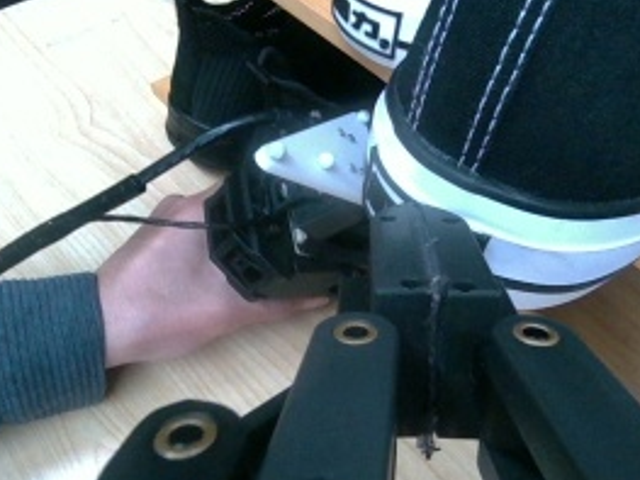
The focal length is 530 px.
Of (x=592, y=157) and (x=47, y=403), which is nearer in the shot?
(x=592, y=157)

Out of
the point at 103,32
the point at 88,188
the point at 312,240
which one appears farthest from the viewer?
the point at 103,32

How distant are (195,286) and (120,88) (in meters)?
0.27

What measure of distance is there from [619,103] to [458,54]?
0.121 feet

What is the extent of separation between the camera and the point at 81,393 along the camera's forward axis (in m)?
0.28

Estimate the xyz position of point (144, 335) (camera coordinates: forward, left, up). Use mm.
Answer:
(271, 86, -47)

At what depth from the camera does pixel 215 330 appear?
282 mm

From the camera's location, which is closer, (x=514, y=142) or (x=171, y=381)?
(x=514, y=142)

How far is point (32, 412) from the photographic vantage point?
0.884 ft

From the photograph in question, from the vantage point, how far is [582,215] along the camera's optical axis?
0.12 m

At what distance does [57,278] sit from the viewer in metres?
0.27

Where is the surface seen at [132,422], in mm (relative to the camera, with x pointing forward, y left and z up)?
(311, 105, -103)

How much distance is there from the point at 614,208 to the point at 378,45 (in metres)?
0.10

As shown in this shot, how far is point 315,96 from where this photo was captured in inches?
10.99

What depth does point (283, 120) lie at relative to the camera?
0.834 feet

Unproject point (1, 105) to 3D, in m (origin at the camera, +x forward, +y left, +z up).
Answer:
(0.454, 0.262, 0.111)

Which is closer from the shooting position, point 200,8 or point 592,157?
point 592,157

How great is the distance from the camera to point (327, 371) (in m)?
0.07

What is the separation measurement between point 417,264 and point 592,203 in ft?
0.21

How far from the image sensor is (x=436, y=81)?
0.11 metres

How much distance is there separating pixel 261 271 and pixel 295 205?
35mm

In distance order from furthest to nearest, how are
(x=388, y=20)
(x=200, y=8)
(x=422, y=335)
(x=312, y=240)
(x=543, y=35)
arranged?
(x=200, y=8) → (x=312, y=240) → (x=388, y=20) → (x=543, y=35) → (x=422, y=335)

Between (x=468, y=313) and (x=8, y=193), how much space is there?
1.349 ft
